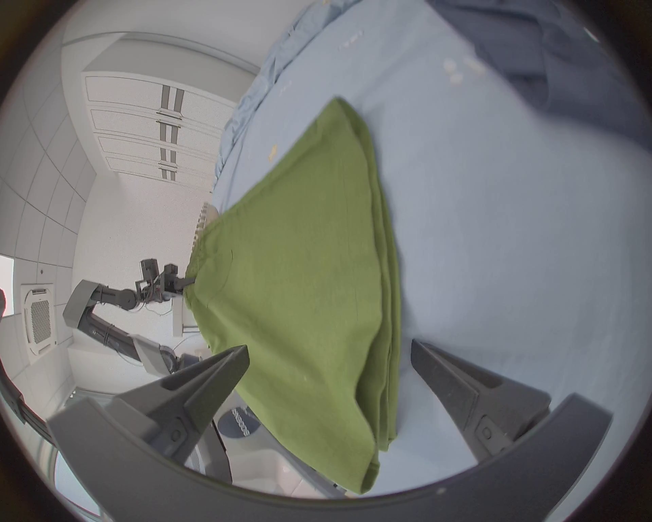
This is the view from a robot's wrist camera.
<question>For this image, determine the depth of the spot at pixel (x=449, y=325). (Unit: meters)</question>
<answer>0.071 m</answer>
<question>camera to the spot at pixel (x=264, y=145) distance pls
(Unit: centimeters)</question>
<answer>32.2 cm</answer>
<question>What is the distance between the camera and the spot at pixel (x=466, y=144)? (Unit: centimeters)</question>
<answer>6.8 cm</answer>
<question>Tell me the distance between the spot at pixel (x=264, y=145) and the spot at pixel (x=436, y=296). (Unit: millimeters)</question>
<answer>404 mm</answer>
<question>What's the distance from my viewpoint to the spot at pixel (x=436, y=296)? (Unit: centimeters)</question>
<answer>7.7 cm</answer>
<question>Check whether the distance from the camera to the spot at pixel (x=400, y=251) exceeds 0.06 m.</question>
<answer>yes</answer>
